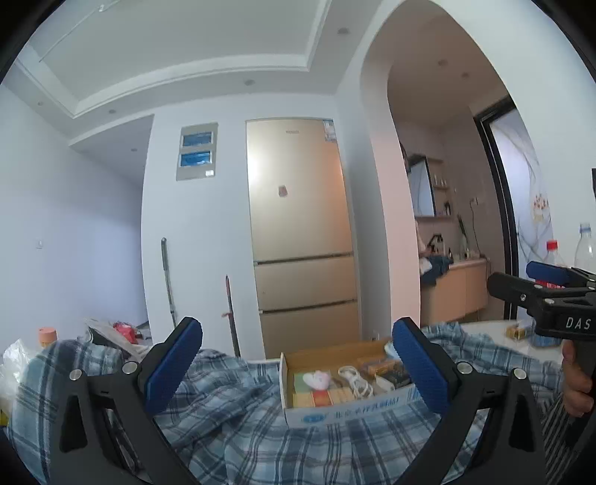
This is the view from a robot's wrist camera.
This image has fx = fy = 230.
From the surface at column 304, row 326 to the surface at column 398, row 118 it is 7.0 feet.
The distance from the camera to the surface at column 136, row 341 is 7.3 feet.
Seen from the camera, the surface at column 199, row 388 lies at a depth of 1.0 feet.
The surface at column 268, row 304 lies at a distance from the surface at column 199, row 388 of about 2.7 feet.
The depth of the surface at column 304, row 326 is 3.7 feet.
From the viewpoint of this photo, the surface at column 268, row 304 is 3.7 feet away.
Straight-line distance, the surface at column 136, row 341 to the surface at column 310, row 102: 11.1 feet.
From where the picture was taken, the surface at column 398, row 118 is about 6.2 feet away.
